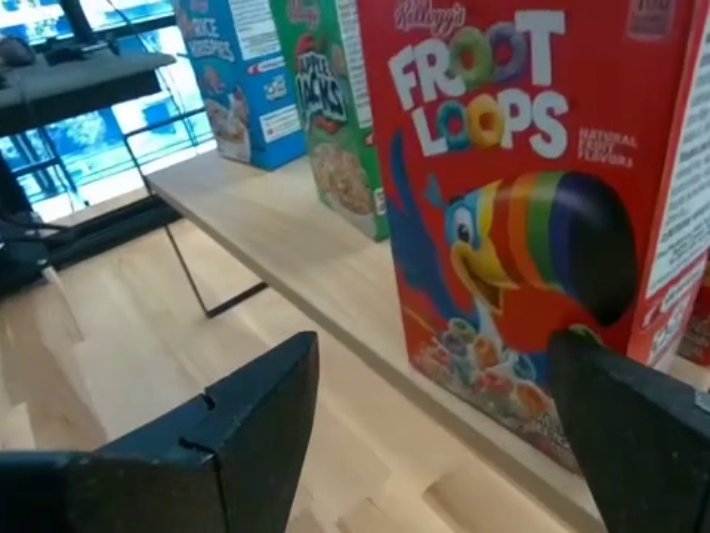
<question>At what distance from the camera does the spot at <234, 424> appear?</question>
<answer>Approximately 67mm.</answer>
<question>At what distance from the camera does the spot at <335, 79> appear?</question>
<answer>Approximately 209mm.</answer>
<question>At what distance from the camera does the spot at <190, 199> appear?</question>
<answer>Approximately 338mm.</answer>
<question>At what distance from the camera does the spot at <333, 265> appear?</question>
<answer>Approximately 236mm.</answer>
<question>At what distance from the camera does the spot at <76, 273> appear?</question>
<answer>Approximately 598mm.</answer>
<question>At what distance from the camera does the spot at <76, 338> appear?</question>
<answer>Approximately 485mm.</answer>
